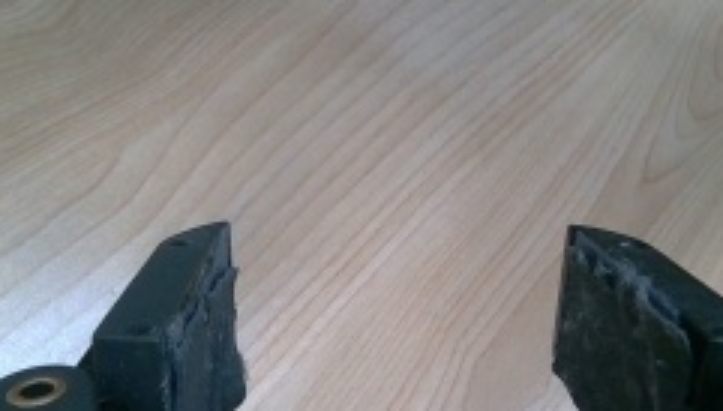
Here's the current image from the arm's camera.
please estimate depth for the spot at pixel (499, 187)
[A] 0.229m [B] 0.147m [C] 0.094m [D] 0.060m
A
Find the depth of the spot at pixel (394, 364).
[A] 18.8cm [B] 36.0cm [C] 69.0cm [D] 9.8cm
A
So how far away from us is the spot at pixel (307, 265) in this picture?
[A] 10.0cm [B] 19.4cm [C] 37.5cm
B
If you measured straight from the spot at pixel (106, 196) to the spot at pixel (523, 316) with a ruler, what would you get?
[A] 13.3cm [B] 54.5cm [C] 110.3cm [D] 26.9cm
A
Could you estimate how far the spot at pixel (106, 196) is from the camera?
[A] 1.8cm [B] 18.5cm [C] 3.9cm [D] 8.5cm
B
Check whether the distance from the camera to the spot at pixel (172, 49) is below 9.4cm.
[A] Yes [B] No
B
